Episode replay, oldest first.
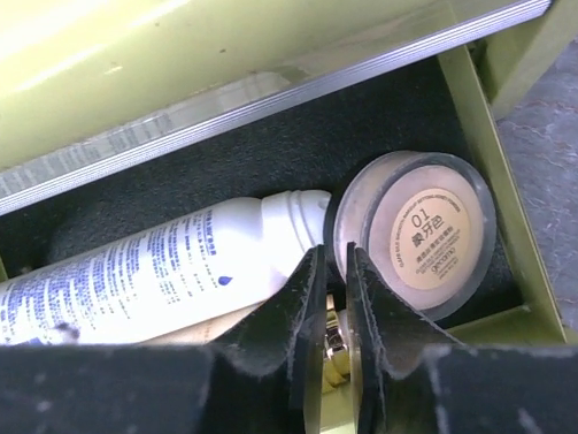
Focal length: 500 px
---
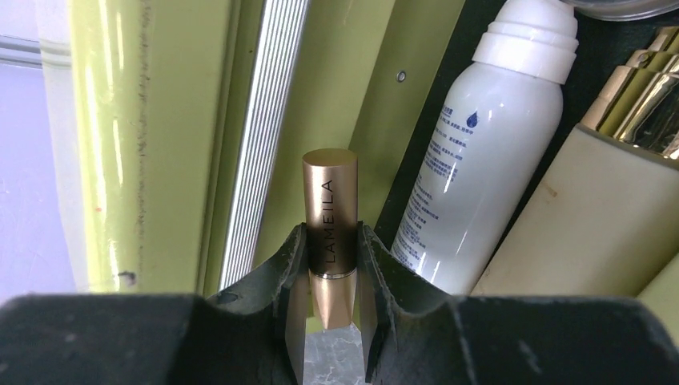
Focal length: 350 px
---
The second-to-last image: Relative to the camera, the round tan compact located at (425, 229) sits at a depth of 15.2 centimeters.
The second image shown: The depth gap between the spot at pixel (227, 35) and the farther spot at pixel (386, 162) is 11.3 centimeters.
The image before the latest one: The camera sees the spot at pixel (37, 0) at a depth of 6.6 centimeters.
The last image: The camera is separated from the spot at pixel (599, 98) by 10.5 centimeters.
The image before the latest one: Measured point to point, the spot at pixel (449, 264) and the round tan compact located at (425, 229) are 1.4 centimeters apart.
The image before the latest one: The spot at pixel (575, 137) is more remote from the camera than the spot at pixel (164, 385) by 17.9 centimeters.
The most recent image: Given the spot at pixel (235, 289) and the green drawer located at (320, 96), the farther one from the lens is the green drawer located at (320, 96).
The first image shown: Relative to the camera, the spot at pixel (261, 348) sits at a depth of 7.7 centimeters.
